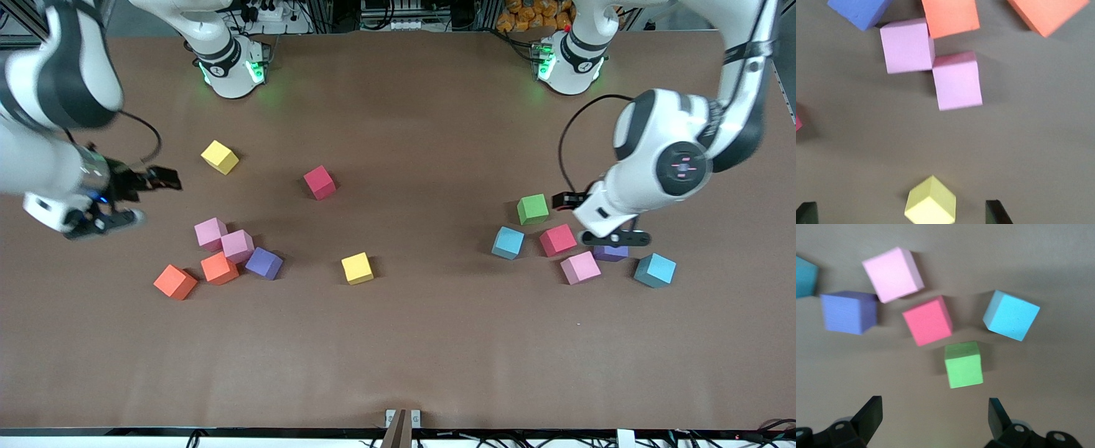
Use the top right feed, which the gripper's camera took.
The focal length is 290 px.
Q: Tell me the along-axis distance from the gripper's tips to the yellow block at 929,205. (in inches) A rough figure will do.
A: I'd say 11 inches.
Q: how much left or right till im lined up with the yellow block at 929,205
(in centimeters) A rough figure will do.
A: About 3 centimeters to the right, I think.
